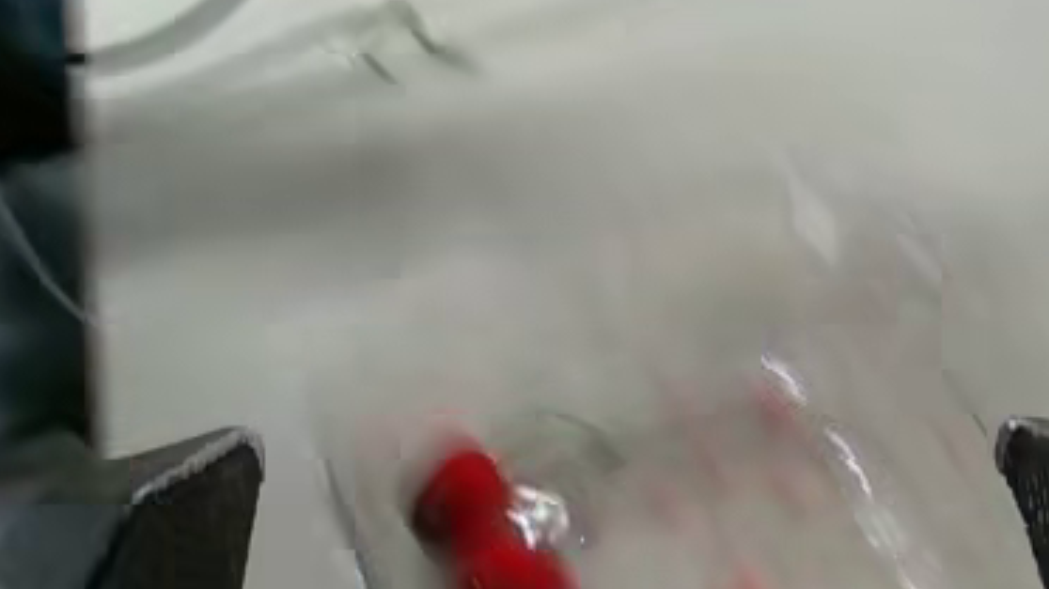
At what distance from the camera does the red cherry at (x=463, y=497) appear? Approximately 30.2 cm.
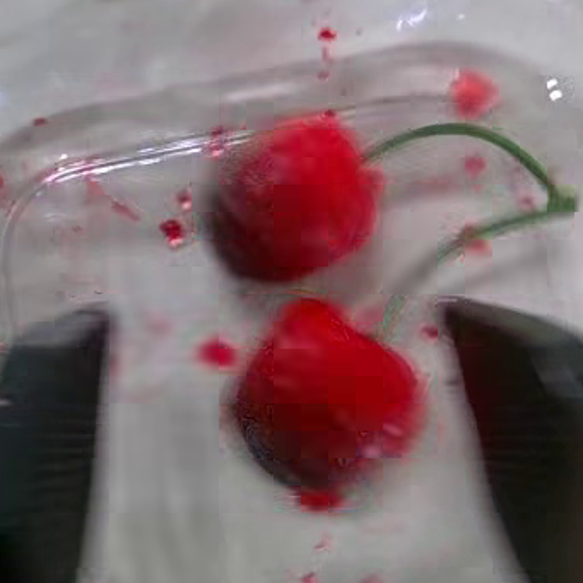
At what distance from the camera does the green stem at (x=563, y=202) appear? Approximately 12.4 cm.
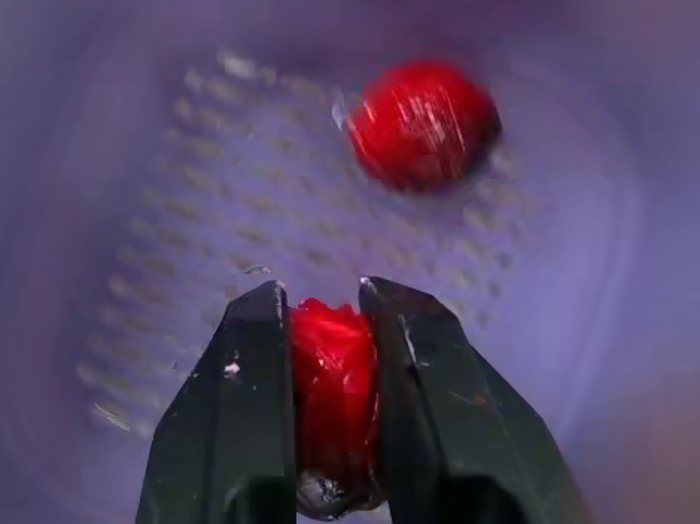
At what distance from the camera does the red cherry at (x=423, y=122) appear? Approximately 14.6 cm.
